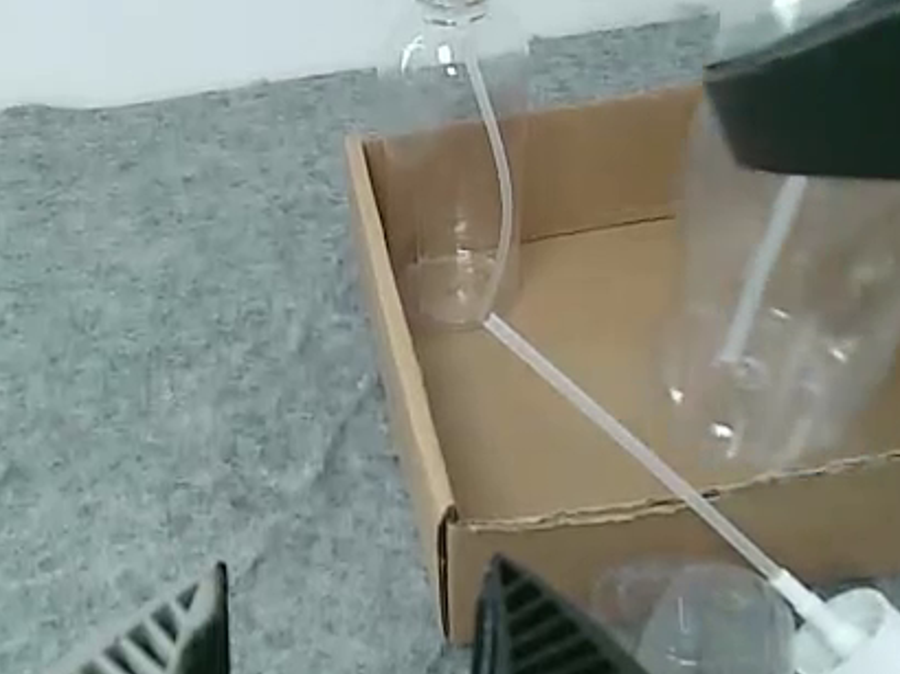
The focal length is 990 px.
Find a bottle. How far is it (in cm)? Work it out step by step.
Position in the image: (453, 124)
Edges: (383, 110), (525, 110)
Size in pixels = 525 - 383 = 142 px
True size ≈ 4.1 cm
Distance from the camera = focal length · true size / size in pixels = 990 · 4.1 / 142 = 28.6 cm
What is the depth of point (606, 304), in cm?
32.0
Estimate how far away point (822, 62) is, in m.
0.108
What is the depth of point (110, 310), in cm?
34.9
